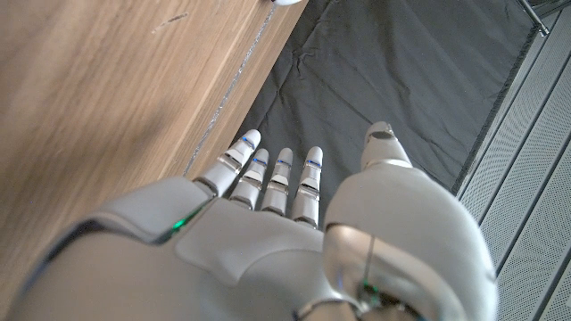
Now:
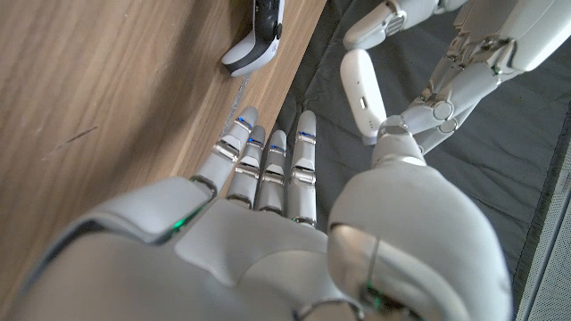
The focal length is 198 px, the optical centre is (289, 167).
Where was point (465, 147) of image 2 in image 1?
[422, 124]
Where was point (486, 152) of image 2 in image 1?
[435, 131]
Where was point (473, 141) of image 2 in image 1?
[428, 120]
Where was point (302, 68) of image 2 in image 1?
[303, 19]
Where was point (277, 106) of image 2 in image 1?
[276, 53]
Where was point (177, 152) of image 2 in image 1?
[216, 68]
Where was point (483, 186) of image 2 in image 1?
[427, 157]
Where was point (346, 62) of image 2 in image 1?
moved
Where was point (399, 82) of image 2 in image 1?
[384, 56]
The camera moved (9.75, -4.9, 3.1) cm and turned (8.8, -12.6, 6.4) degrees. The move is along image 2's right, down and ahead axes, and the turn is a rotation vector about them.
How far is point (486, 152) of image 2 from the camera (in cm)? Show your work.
Same point in image 1: (435, 131)
Lens distortion: small
Corrected for the turn = (435, 131) rotated by (-8.8, 12.6, -6.4) degrees = (507, 136)
Shift in x = 507 - 486 = 21 px
Pixels from centre = 507 - 289 = 218 px
Depth = (focal length * move right - pixels from centre * move ahead) / shift = (198 * 9.75 - 218 * 3.1) / 21 = (1930.5 - 675.8) / 21 = 1254.7 / 21 = 59.7 cm
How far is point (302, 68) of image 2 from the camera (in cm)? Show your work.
Same point in image 1: (303, 19)
Lens distortion: small, but non-square pixels can throw off triangulation
Depth by eye: about 61.8 cm
